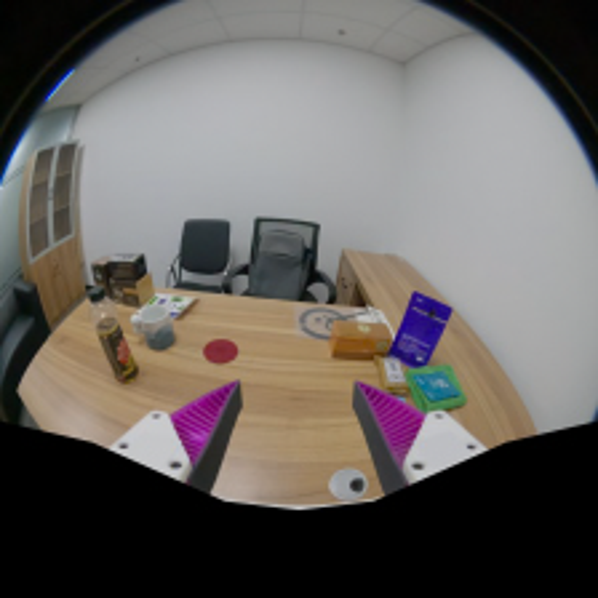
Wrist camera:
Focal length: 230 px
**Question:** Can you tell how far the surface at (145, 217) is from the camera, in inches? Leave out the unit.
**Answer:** 64.1

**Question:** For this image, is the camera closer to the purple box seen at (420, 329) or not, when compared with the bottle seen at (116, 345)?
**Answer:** no

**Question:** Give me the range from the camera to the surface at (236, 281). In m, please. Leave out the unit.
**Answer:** 1.981

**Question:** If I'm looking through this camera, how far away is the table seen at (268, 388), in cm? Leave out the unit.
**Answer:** 48.3

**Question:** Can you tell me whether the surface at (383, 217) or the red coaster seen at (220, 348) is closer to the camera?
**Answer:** red coaster seen at (220, 348)

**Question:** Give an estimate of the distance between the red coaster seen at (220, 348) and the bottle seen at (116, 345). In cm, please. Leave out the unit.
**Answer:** 27.3

